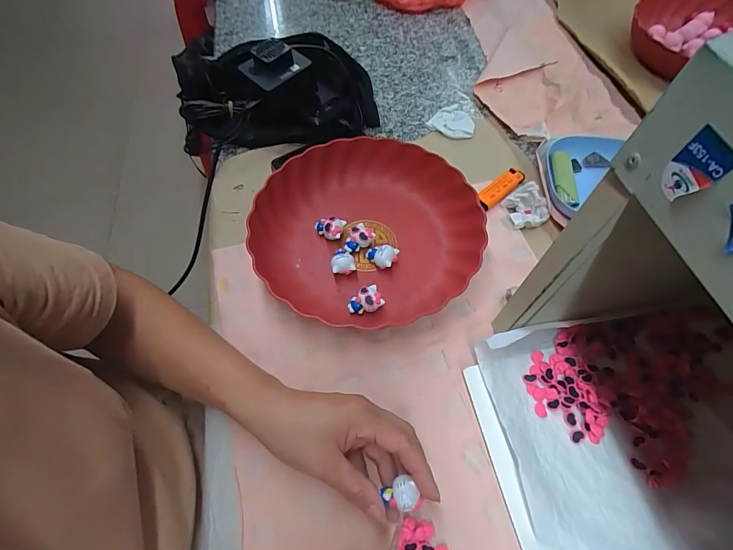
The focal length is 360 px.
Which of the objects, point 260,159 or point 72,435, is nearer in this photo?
point 72,435

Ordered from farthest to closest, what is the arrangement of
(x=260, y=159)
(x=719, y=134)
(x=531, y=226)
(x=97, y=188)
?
(x=97, y=188)
(x=260, y=159)
(x=531, y=226)
(x=719, y=134)

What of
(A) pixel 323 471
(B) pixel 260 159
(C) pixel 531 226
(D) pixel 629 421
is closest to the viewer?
(A) pixel 323 471

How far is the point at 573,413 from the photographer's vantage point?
1.009 ft

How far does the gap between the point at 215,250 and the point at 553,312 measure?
36.2cm

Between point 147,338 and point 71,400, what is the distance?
9.1cm

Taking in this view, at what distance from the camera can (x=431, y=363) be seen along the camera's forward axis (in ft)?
1.153

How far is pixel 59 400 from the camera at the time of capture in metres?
0.210

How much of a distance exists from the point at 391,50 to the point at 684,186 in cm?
64.0

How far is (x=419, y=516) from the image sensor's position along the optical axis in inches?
11.35

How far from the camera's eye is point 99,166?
119.2 cm

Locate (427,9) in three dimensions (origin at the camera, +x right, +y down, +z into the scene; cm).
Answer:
(13.0, -56.8, 77.1)

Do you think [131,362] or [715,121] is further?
[131,362]

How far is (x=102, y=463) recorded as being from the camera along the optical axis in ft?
0.746

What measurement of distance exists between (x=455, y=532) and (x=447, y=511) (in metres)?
0.015

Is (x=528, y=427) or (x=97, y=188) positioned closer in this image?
(x=528, y=427)

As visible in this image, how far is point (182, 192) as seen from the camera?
1.175 m

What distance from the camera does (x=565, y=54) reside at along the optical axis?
637 mm

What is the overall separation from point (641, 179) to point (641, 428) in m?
0.239

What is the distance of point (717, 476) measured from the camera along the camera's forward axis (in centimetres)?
27.8

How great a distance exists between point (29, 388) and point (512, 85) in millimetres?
695

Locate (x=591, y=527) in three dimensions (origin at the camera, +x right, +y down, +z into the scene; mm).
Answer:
(168, 189, 269)

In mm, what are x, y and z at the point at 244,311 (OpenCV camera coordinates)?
(-130, 39, 383)
